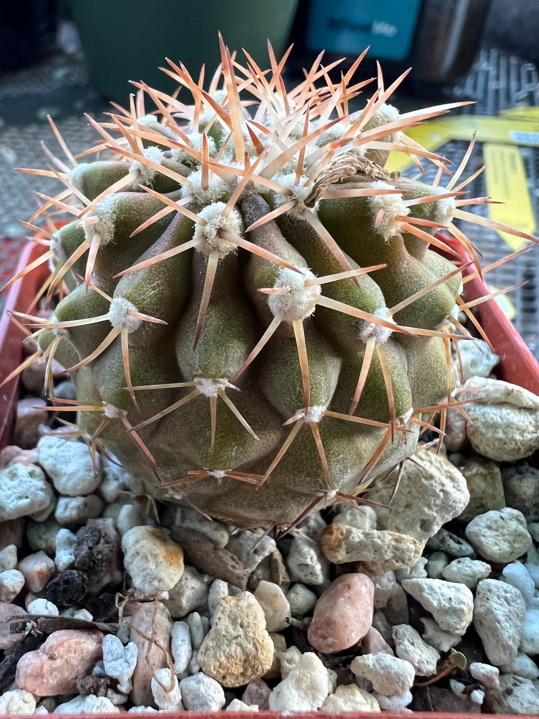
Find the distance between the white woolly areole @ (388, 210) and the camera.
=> Around 10.3 centimeters.
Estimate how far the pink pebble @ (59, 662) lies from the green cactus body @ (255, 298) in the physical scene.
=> Around 5.4 centimeters.
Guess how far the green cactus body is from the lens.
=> Around 10.2 centimeters.
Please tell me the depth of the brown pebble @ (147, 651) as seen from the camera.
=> Around 11.4 centimeters.
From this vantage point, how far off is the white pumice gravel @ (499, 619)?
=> Around 12.2 centimeters.
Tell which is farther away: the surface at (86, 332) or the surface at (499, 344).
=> The surface at (499, 344).
